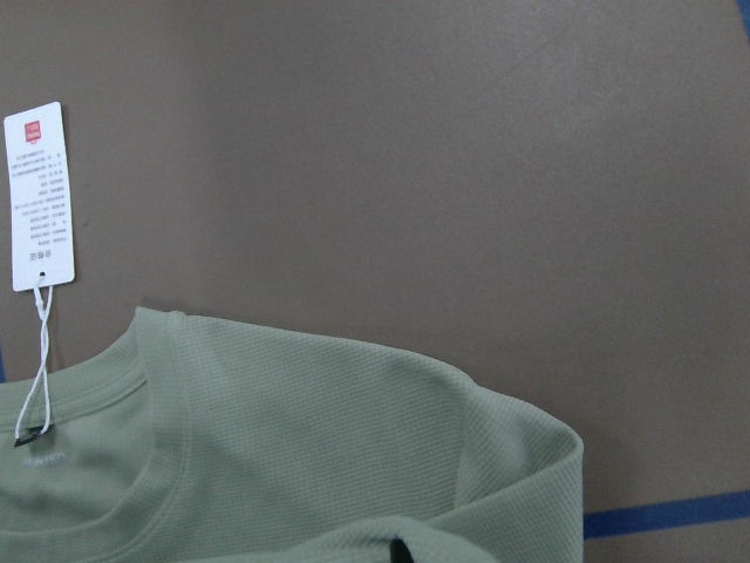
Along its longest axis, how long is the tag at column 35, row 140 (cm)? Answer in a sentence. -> The real-world length of the tag at column 35, row 140 comes to approximately 10.0 cm.
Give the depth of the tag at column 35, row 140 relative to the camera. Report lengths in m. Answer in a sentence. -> The distance from the camera to the tag at column 35, row 140 is 0.301 m.
